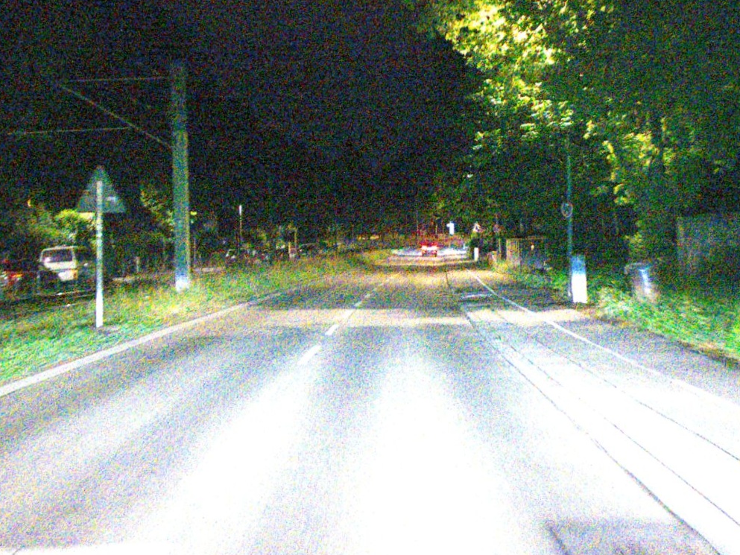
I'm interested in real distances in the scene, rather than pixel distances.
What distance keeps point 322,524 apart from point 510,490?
4.90 feet

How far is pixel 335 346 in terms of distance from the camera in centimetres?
1903

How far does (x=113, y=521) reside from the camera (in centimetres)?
693

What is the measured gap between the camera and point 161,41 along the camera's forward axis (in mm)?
58144

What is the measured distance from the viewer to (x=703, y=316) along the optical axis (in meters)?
17.7

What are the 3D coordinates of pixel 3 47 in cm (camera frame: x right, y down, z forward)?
(-1114, -667, 3689)

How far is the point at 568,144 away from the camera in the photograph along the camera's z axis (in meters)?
31.5

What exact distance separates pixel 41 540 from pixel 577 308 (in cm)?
2145

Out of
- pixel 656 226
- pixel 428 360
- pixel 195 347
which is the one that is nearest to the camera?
pixel 428 360

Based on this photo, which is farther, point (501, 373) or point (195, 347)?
point (195, 347)

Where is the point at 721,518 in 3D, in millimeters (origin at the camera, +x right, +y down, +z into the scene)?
(1907, 1245, 6476)

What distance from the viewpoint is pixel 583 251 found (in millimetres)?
32875

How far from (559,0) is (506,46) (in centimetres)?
486

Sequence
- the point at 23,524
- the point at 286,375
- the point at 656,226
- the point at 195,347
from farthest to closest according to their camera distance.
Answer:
the point at 656,226 > the point at 195,347 > the point at 286,375 > the point at 23,524

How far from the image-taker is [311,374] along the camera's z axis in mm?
14713

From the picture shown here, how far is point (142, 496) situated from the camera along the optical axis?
7.56 m

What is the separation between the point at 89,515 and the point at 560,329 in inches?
579

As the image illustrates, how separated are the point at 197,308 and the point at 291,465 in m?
20.3

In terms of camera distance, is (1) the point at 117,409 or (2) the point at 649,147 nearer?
(1) the point at 117,409

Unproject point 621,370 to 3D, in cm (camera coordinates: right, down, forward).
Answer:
(291, 103, 1387)

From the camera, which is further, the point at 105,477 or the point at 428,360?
the point at 428,360

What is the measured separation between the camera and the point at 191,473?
26.8 feet

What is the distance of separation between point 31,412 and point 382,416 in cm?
339
